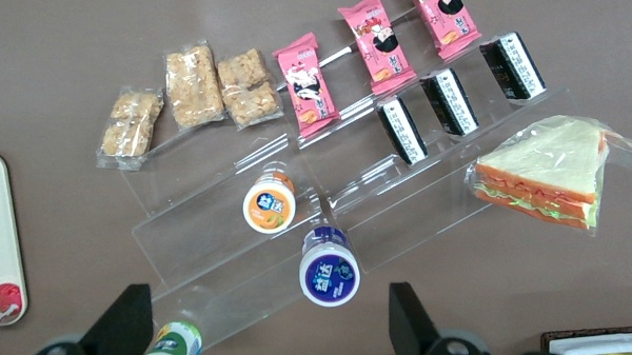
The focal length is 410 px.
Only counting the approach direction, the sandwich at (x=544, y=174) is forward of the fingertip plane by 20.8cm.
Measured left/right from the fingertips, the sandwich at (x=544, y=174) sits 22.7cm to the right.
